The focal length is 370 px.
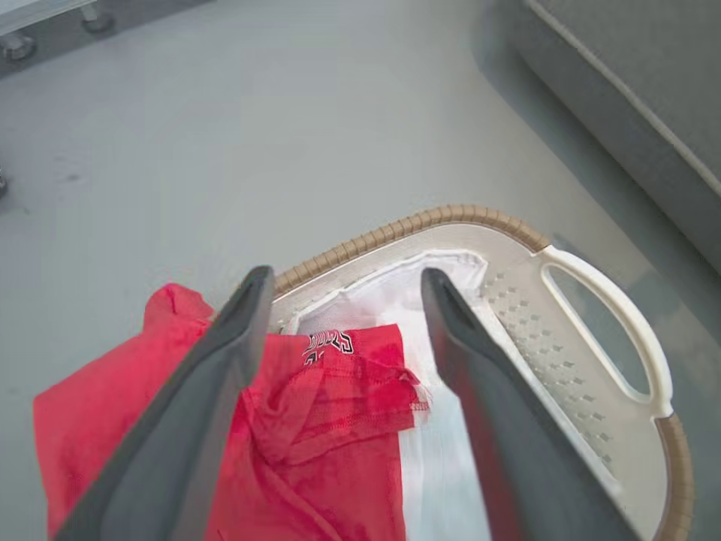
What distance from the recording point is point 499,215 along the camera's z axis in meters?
0.239

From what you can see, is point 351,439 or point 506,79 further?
point 506,79

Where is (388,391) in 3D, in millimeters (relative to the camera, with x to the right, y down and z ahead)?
(21, 91, 281)

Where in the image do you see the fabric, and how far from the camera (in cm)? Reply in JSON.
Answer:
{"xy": [322, 421], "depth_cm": 26.3}

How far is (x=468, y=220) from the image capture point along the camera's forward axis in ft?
0.796

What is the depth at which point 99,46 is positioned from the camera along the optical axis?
431 mm

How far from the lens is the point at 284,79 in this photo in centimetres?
44.4

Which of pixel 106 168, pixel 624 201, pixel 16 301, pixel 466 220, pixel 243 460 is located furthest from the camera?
pixel 624 201

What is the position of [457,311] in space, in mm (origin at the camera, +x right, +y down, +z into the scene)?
(23, 10, 91)

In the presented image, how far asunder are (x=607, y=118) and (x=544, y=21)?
4.63 inches

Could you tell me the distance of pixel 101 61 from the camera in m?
0.424

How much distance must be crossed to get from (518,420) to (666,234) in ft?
1.647

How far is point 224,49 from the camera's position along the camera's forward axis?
0.449 m

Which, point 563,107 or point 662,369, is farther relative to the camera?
point 563,107

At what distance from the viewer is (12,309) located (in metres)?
0.330

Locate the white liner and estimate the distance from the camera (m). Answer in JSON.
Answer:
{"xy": [435, 466], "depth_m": 0.282}

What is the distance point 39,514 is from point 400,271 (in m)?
0.367

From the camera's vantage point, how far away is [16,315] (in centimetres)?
32.9

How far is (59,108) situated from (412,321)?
0.473 meters
